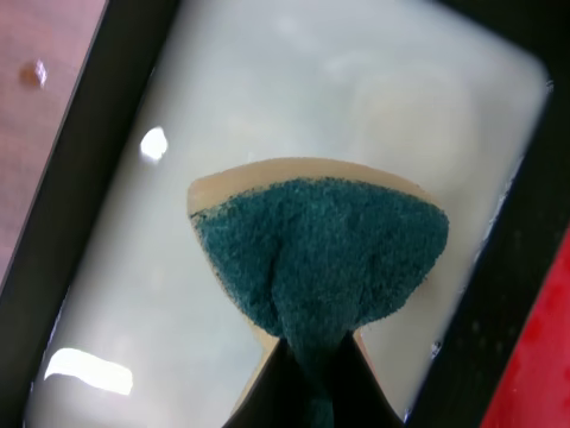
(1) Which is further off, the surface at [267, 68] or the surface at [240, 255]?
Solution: the surface at [267, 68]
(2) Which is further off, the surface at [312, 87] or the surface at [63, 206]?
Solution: the surface at [312, 87]
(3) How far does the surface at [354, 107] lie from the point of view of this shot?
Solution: 17.3 cm
